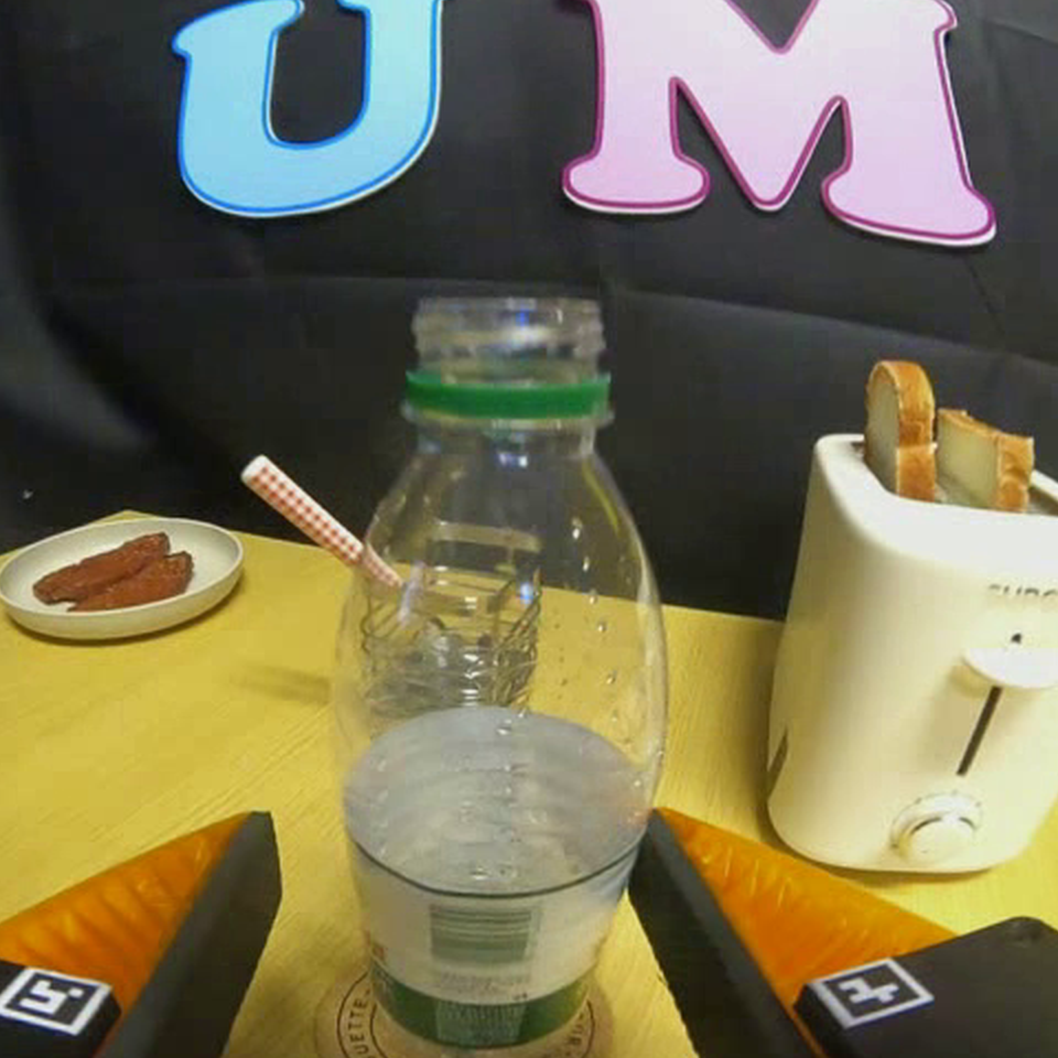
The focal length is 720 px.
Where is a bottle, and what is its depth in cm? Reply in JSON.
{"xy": [503, 646], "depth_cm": 9.4}
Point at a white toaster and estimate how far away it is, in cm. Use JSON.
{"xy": [964, 609], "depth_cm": 17.3}
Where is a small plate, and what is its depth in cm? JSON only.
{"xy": [190, 536], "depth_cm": 58.2}
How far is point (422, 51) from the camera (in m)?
0.49
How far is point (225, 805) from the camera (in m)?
0.28
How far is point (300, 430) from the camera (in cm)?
65.1
